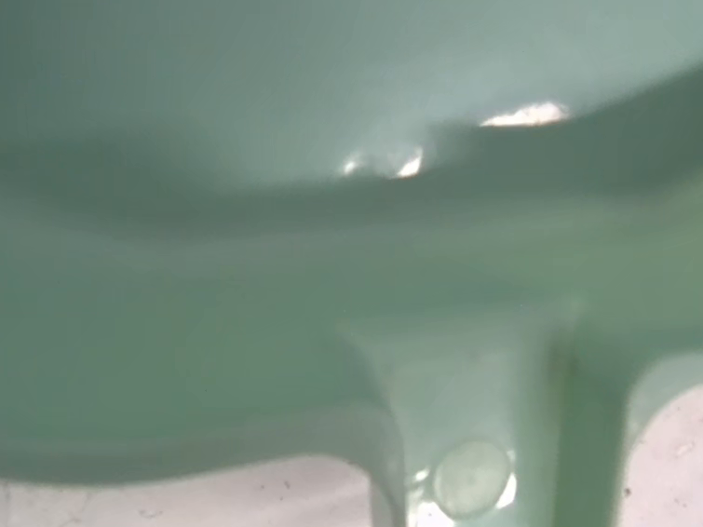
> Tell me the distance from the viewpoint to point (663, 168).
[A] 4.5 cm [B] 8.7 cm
B
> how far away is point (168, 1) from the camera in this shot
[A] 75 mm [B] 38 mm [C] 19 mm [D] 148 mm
A
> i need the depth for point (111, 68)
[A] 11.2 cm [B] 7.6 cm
B
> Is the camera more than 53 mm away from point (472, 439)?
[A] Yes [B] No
A
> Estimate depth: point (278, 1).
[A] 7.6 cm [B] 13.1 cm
A
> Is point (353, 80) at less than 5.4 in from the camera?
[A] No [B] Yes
B
